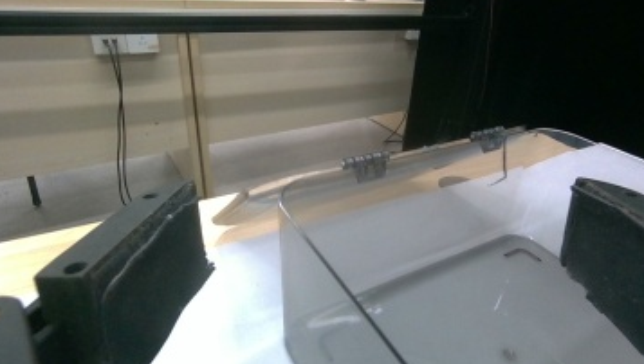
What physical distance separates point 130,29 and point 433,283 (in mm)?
840

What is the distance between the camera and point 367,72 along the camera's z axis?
5.362 ft

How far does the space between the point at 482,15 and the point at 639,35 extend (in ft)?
1.45

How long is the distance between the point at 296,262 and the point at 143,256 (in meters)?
0.11

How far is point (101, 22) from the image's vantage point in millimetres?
811

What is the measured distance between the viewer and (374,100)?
1.72 metres

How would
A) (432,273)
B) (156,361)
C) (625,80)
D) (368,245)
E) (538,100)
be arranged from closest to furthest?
1. (156,361)
2. (368,245)
3. (432,273)
4. (625,80)
5. (538,100)

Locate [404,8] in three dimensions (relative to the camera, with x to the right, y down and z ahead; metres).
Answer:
(0.338, -0.708, 1.553)

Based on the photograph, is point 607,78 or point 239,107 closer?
point 607,78

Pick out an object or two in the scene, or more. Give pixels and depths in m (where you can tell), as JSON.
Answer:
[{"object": "box", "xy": [484, 287], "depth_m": 0.276}, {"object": "clear wall", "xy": [322, 280]}]

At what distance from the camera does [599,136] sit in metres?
1.14

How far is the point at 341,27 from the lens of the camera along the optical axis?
1.07 m

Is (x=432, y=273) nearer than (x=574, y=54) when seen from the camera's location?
Yes

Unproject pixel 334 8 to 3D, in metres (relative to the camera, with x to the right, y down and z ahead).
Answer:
(0.046, -0.622, 1.380)

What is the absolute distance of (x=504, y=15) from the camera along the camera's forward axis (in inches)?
48.16

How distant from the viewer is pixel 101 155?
1.28 meters

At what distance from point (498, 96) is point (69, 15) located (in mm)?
1280

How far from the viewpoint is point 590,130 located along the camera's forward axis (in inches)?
45.65
